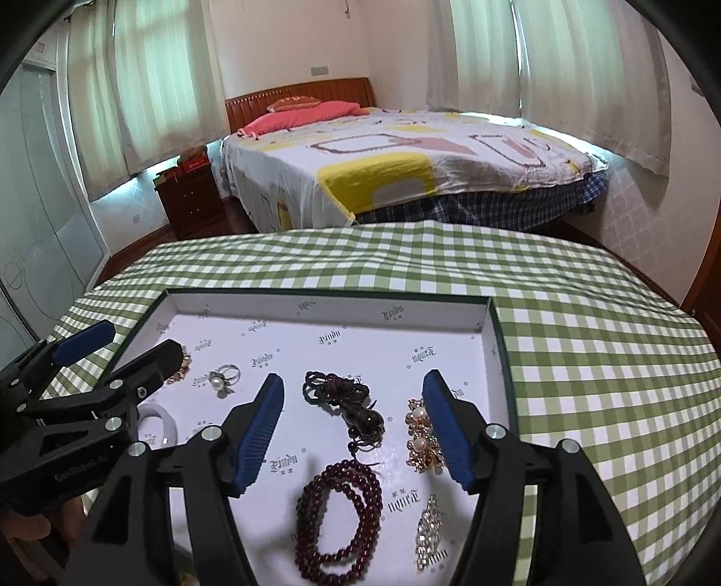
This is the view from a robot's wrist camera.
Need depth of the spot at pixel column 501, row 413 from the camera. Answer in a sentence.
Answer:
From the viewpoint of this photo, the spot at pixel column 501, row 413 is 13.9 cm away.
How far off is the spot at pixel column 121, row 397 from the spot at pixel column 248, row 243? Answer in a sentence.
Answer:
The real-world distance between the spot at pixel column 248, row 243 and the spot at pixel column 121, row 397 is approximately 34.0 cm.
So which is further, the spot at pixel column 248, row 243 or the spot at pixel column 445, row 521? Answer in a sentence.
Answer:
Between the spot at pixel column 445, row 521 and the spot at pixel column 248, row 243, the one that lies farther from the camera is the spot at pixel column 248, row 243.
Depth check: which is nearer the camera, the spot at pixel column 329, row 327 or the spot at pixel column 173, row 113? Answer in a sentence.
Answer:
Weighing the spot at pixel column 329, row 327 against the spot at pixel column 173, row 113 for camera distance, the nearer is the spot at pixel column 329, row 327.
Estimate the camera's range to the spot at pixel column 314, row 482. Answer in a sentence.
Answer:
By my estimate, the spot at pixel column 314, row 482 is 13.2 cm from the camera.
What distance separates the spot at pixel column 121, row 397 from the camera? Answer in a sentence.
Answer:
From the lens, the spot at pixel column 121, row 397 is about 7.6 cm away.
